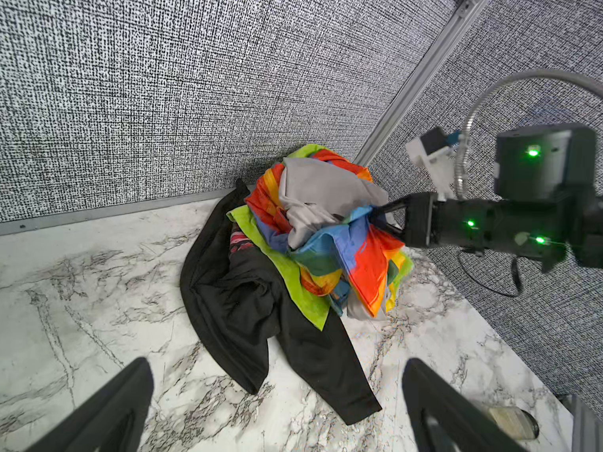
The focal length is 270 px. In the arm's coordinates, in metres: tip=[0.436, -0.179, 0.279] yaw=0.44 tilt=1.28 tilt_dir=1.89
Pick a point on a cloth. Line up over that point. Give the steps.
Cloth: at (240, 306)
Spot straight below the gripper: below the image
Error right in the image: about 0.043 m
Error up in the image: about 0.148 m
Image right, in the arm's axes = (cos(yaw), sin(yaw)) = (cos(0.44), sin(0.44)) = (0.905, 0.426)
Image up, in the arm's axes = (-sin(yaw), cos(yaw)) = (-0.426, 0.905)
Move = error right * image right + error up * image up = 0.043 * (0.905, 0.426) + 0.148 * (-0.426, 0.905) = (-0.024, 0.152) m
Target = tip + move = (0.436, -0.179) + (-0.024, 0.152) = (0.412, -0.027) m
Distance to move = sqrt((-0.024)^2 + 0.152^2) = 0.154 m
Lined up before moving (within 0.02 m)? 0.154 >= 0.02, so no
